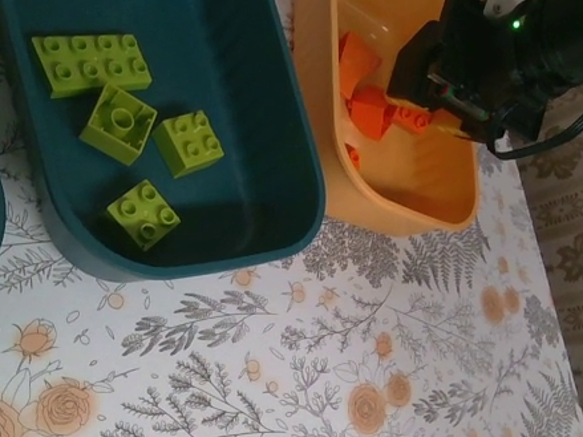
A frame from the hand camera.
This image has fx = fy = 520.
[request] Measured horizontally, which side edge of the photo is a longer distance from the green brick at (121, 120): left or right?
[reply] right
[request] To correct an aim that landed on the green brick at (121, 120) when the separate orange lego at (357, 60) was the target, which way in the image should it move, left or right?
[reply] right
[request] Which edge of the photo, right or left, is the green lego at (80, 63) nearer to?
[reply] left
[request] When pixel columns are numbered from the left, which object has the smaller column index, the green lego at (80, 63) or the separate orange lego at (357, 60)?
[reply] the green lego
